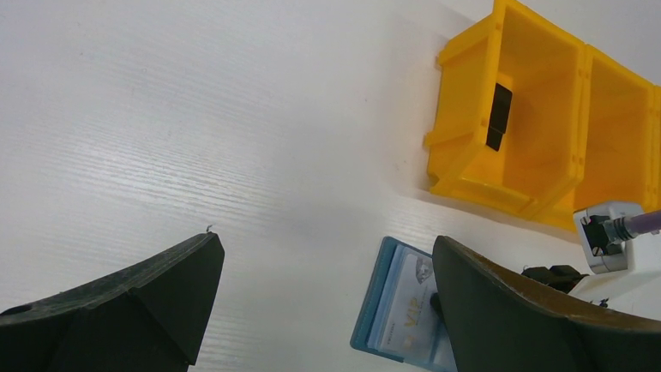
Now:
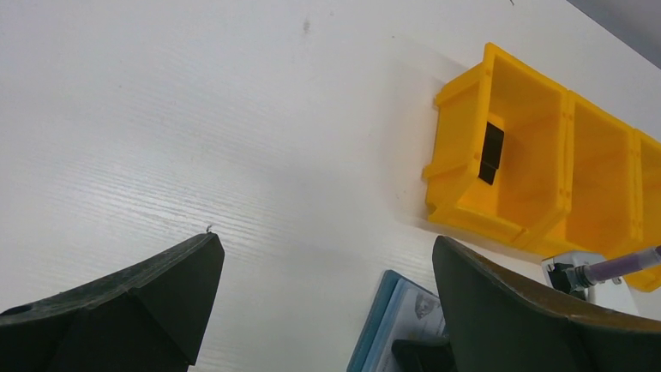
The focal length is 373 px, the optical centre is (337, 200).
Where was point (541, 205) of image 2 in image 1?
[551, 173]
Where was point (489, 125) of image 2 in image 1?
[498, 86]
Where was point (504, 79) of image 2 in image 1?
[515, 33]
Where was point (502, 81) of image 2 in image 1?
[513, 35]
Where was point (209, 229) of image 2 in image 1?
[193, 211]
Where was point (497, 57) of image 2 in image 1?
[509, 8]
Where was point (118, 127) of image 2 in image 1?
[83, 101]
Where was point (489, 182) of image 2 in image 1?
[496, 148]
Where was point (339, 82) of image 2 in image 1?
[332, 42]
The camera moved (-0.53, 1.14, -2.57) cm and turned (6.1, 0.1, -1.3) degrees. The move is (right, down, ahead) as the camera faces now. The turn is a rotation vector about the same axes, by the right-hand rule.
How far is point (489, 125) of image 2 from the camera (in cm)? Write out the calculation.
Match in image 1: (498, 86)
Lens distortion: small
Without the rotation = (498, 86) rotated by (-6.1, -0.1, 1.3) degrees = (495, 132)
Shift in y = 132 - 125 = 7 px, too small to triangulate
Depth ≈ 44.5 cm
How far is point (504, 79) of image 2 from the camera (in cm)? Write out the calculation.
Match in image 1: (515, 33)
Lens distortion: small
Without the rotation = (515, 33) rotated by (-6.1, -0.1, 1.3) degrees = (510, 83)
Shift in x = 510 - 504 = 6 px, too small to triangulate
Depth ≈ 39.2 cm
